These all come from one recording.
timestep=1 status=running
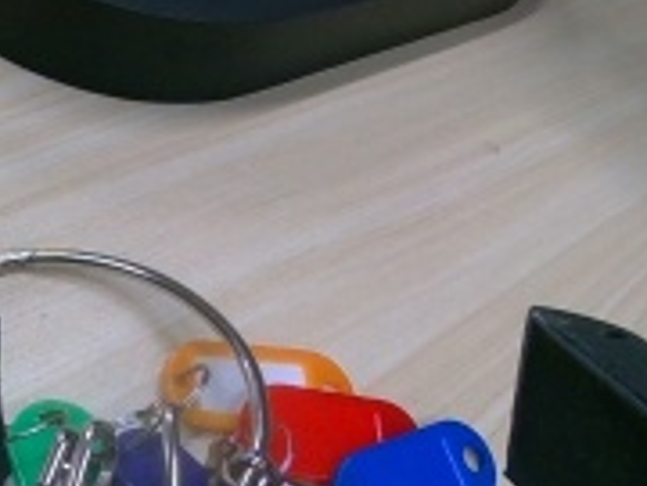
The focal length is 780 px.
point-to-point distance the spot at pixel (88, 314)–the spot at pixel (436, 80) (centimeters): 17
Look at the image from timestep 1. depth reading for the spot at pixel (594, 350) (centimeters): 9
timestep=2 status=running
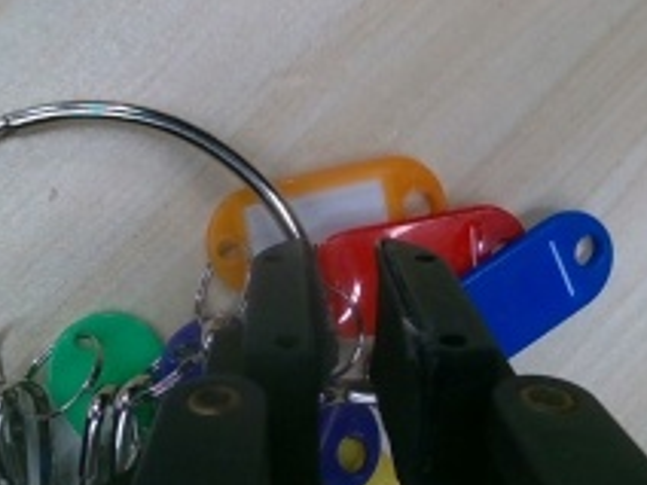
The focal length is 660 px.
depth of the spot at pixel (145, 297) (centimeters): 13
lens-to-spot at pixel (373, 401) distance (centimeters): 13
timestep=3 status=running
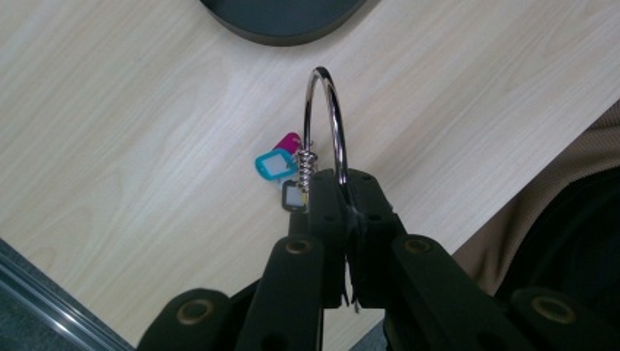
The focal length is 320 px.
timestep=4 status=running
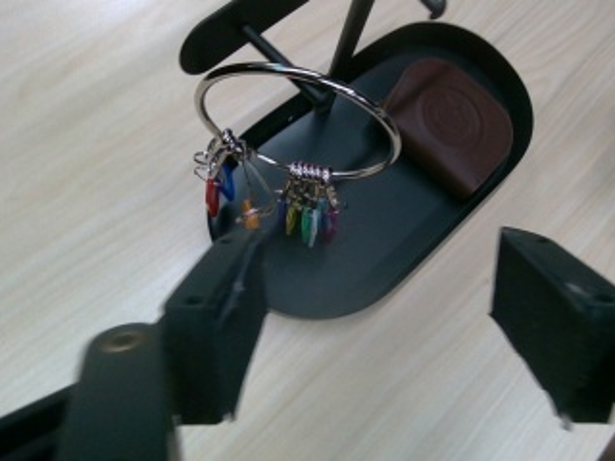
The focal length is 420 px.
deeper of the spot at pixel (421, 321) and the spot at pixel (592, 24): spot at pixel (592, 24)
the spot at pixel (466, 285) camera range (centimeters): 32
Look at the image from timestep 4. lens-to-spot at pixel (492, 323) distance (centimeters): 31
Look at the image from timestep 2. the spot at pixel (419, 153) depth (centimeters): 14
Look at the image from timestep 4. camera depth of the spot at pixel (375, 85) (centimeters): 35
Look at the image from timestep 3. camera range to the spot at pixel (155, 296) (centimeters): 28
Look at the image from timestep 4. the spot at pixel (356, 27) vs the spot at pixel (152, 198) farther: spot at pixel (152, 198)
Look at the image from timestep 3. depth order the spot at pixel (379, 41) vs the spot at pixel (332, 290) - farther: spot at pixel (379, 41)
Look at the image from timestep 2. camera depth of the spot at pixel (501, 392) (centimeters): 8
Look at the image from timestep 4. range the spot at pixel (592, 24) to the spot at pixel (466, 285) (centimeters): 33
